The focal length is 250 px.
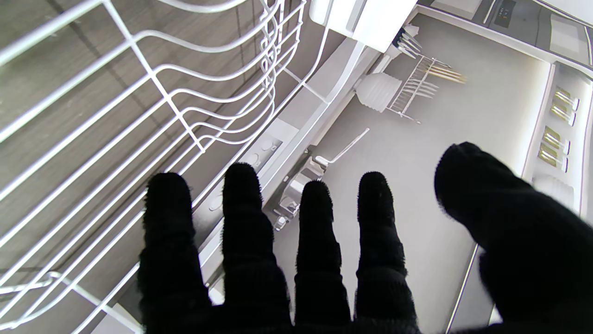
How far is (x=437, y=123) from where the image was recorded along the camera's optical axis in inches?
20.65

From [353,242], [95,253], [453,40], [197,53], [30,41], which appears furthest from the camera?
[453,40]

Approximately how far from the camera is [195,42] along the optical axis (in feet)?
0.666

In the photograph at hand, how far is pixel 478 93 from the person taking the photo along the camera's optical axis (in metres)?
0.563

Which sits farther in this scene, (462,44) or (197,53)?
(462,44)

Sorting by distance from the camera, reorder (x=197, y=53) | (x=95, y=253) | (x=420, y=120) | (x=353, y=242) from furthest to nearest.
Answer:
(x=420, y=120), (x=353, y=242), (x=95, y=253), (x=197, y=53)

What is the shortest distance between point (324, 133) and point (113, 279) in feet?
1.333

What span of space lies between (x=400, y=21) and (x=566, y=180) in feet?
1.707

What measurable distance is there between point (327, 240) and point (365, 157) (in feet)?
1.261

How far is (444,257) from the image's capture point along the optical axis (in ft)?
1.401

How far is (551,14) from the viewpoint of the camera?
0.731 meters

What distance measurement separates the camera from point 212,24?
0.679ft

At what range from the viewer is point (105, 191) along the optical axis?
0.713 ft

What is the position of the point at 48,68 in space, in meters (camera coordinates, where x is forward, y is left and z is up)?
(0.126, 0.128, 0.049)

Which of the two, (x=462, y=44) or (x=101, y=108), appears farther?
(x=462, y=44)

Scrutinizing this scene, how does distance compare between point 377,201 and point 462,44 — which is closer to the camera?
point 377,201

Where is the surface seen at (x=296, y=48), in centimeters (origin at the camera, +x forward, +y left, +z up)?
(39.5, 0.4, 18.2)

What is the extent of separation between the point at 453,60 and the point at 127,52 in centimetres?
67.2

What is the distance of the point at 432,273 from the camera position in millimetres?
417

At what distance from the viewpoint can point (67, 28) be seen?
124 millimetres

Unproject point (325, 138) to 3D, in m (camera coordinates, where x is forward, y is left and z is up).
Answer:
(0.503, -0.052, 0.053)

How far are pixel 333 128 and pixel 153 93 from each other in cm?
36.5

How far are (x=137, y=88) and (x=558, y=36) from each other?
103.0 centimetres
